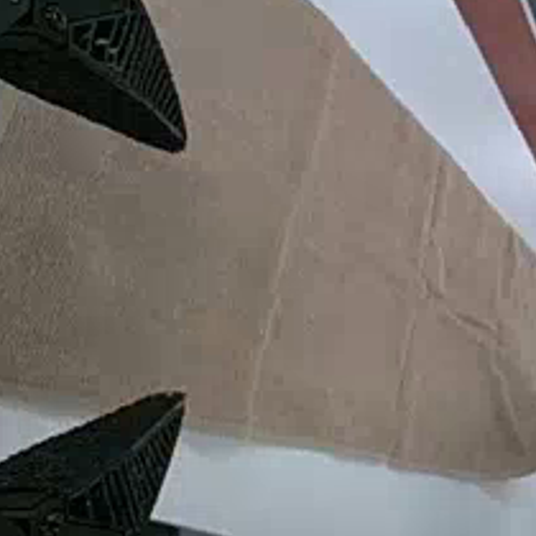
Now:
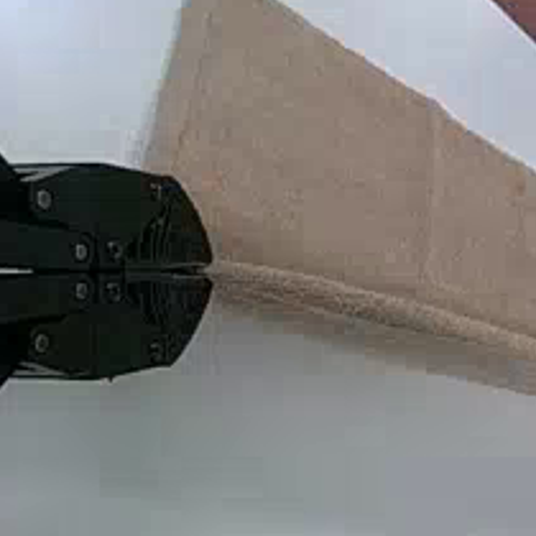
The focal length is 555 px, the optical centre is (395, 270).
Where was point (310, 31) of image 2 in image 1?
out of view
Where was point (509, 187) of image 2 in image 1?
[394, 130]
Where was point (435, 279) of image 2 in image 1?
[299, 185]
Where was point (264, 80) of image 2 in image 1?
out of view
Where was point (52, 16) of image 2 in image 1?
out of view
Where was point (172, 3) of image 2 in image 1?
out of view
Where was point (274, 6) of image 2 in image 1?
out of view
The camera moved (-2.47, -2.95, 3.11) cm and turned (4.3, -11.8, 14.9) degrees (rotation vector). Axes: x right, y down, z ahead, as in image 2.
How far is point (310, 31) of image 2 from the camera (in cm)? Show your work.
In image 1: out of view, so can't triangulate
Estimated depth ≈ 39.1 cm
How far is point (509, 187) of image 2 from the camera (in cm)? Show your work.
In image 1: (394, 130)
Lens distortion: small
Without the rotation = (394, 130) rotated by (-4.3, 11.8, -14.9) degrees = (477, 162)
Parallax in x = 477 − 509 = -32 px
Pixels from centre = 477 − 395 = 82 px
Depth = (focal length × move right − pixels from centre × move ahead) / parallax = (555 × (-2.47) − 82 × 3.11) / (-32) = (-1370.85 − 255.02) / (-32) = -1625.87 / (-32) = 50.8 cm
